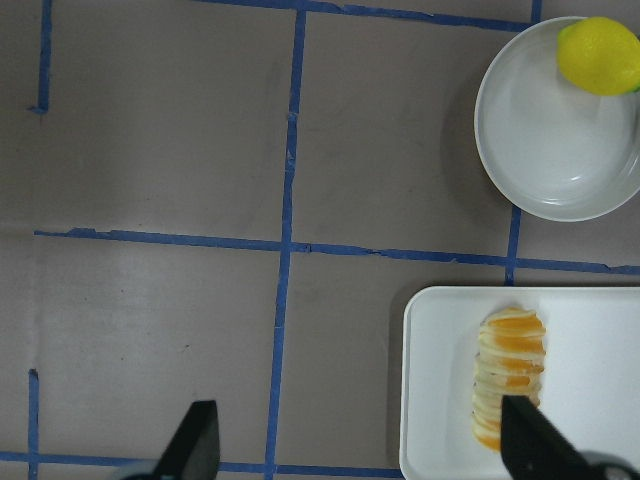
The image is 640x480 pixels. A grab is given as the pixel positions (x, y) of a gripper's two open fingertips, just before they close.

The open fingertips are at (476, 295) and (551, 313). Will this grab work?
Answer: No

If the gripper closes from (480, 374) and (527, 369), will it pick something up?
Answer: No

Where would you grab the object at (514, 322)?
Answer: [[461, 377], [543, 377]]

